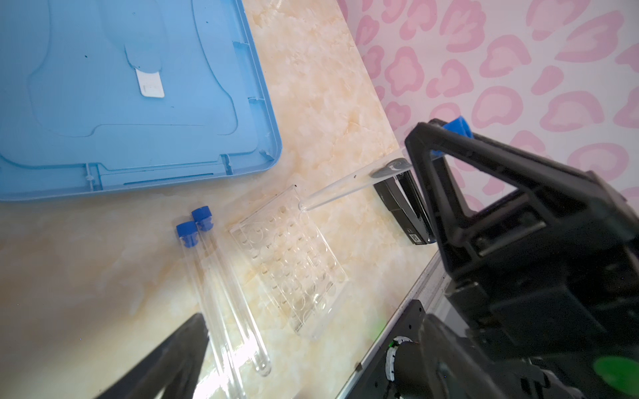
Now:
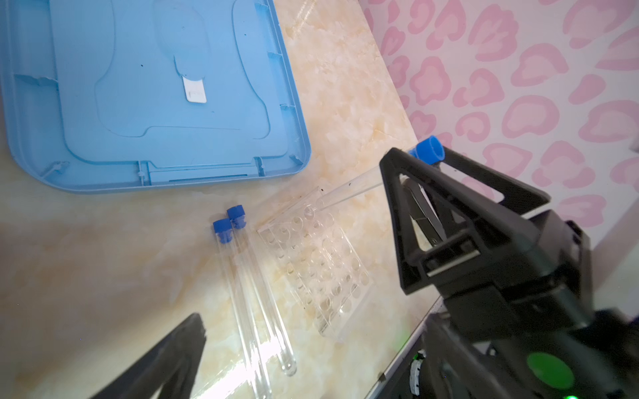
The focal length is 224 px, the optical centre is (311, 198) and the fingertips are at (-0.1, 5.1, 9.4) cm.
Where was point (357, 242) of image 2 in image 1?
[332, 237]
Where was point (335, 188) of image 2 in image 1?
[310, 183]
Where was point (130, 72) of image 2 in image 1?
[73, 65]
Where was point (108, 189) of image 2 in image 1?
[50, 196]
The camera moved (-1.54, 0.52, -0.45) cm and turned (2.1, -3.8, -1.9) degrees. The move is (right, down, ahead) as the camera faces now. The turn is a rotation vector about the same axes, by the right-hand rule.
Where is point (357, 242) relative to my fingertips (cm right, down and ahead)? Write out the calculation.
Match in image 1: (332, 237)
Lens distortion: small
Without the rotation = (332, 237) rotated by (-2.1, 3.8, 1.9) degrees = (346, 247)
Parallax in x = 346 - 357 = -11 px
Pixels from centre = 346 - 311 = 35 px
Depth = (focal length × move right - pixels from centre × move ahead) / parallax = (224 × (-1.54) - 35 × (-0.45)) / (-11) = (-344.96 - (-15.75)) / (-11) = -329.21 / (-11) = 29.9 cm
Right of the camera ≈ 6.1 cm
Down from the camera ≈ 5.5 cm
From the fingertips = (right, down, depth) - fingertips = (6.1, 5.5, 29.9) - (-0.1, 5.1, 9.4) = (6.2, 0.4, 20.5) cm
Is that point where the fingertips would close? no
